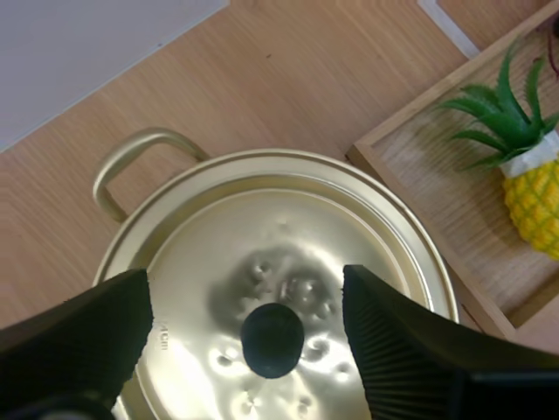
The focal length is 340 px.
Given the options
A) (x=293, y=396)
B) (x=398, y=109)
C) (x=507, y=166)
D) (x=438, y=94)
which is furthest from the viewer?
(x=398, y=109)

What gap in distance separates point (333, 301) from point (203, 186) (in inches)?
3.18

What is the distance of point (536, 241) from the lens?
0.662ft

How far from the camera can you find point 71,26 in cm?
25.4

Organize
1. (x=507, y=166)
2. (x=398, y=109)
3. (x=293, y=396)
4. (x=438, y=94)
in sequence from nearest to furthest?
(x=293, y=396), (x=507, y=166), (x=438, y=94), (x=398, y=109)

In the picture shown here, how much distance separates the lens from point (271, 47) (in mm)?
257

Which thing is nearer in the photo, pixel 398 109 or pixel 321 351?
pixel 321 351

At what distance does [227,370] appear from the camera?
15.1 cm

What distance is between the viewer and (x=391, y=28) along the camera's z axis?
26.2 cm

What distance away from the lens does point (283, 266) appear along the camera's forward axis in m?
0.158

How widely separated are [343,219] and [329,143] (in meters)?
0.095

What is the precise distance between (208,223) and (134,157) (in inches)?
1.77

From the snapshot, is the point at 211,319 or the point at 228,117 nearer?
the point at 211,319

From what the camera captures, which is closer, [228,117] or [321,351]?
[321,351]

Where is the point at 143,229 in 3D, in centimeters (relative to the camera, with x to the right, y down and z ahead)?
(-6.6, 1.0, 15.8)

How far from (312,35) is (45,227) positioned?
0.780ft

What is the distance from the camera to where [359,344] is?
0.103 meters

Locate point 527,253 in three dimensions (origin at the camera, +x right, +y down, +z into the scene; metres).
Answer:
(0.166, 0.030, 0.230)

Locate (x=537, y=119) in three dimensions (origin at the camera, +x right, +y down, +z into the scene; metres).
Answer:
(0.145, -0.052, 0.194)

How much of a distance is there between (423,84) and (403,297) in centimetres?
21.6

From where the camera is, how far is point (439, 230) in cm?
23.1

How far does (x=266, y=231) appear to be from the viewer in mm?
163

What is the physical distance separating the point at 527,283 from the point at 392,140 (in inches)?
5.21
